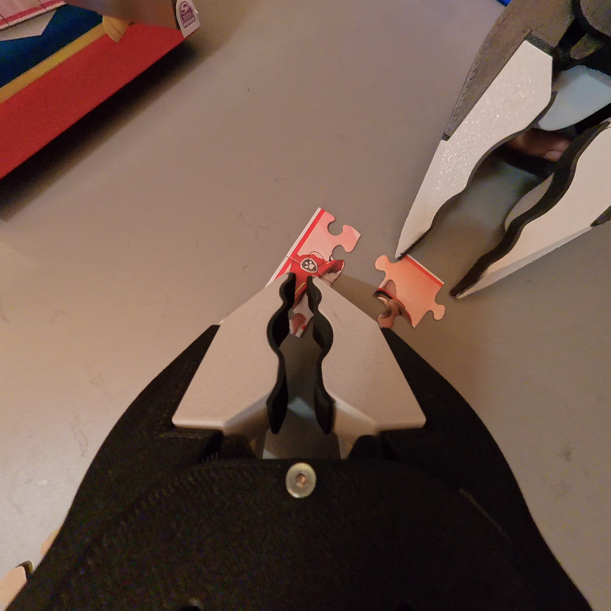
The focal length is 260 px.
1. Give me the direct distance from the spot at (453, 465) to the spot at (54, 330). Answer in mm.
179 mm.
2. Which is farther from the spot the photo was taken from, the spot at (453, 465) or the spot at (54, 330)?
The spot at (54, 330).
3. How far does the camera sit from the spot at (202, 0)? Answer in mm.
192 mm.
4. Tell me the distance from the camera to the spot at (174, 200). Answer in mm.
155 mm.
5. How long would a straight line from the spot at (349, 173) to the spot at (242, 218) be? Answer in mm.
81 mm.
6. depth of the spot at (349, 173)
Answer in mm.
177 mm.
